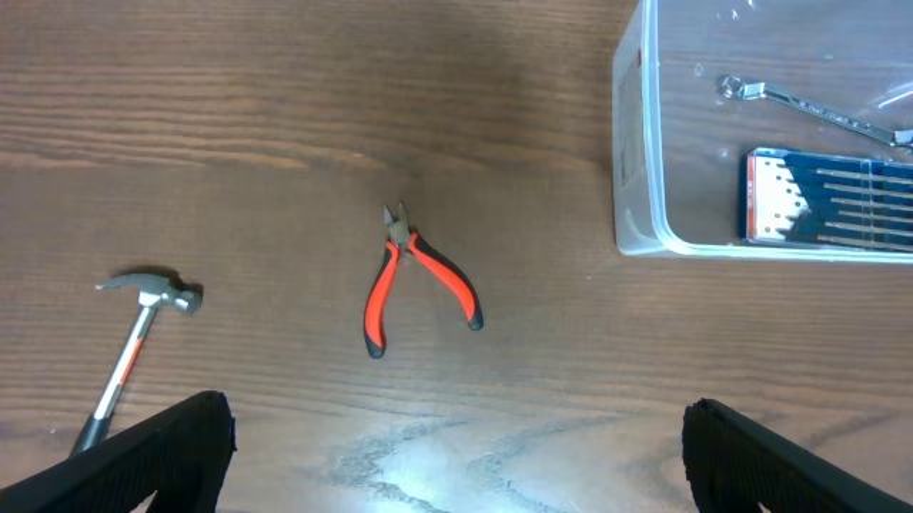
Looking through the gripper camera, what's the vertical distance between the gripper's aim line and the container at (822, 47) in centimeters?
6.1 up
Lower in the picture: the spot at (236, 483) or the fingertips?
the spot at (236, 483)
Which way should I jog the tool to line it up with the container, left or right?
right
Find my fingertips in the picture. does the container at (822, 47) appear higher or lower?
higher
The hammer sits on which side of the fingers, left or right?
left
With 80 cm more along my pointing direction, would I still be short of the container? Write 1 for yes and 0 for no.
0
